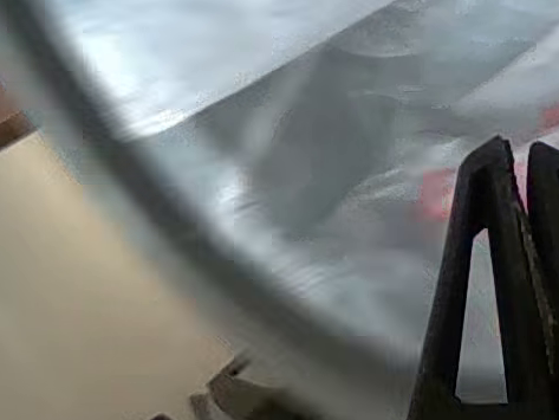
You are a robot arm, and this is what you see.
Operator: I'd like to know the distance between point (x=402, y=156) and point (x=229, y=275). Report lengths in cm. Reply in plain English.
Robot: From point (x=402, y=156) to point (x=229, y=275) it is 6.9 cm.
Operator: From where this photo was taken, how far away is point (x=166, y=232) in cm? Reply in plain English.
Robot: Along the camera's viewing axis, point (x=166, y=232) is 25.8 cm out.
Operator: What distance separates point (x=307, y=102) from the camera in cm? Reply in plain English.
Robot: The distance between the camera and point (x=307, y=102) comes out to 23.5 cm.
Operator: For the log: distance between point (x=168, y=31) and point (x=307, y=102) in cm? Reply in plain English.
Robot: The 3D distance between point (x=168, y=31) and point (x=307, y=102) comes to 4.7 cm.
Operator: What's the camera's distance to point (x=241, y=277) in cm? Reply in plain English.
Robot: Along the camera's viewing axis, point (x=241, y=277) is 25.3 cm out.
Operator: What's the distance from my viewpoint to point (x=402, y=156) in cm? Reply in plain English.
Robot: Along the camera's viewing axis, point (x=402, y=156) is 22.6 cm out.
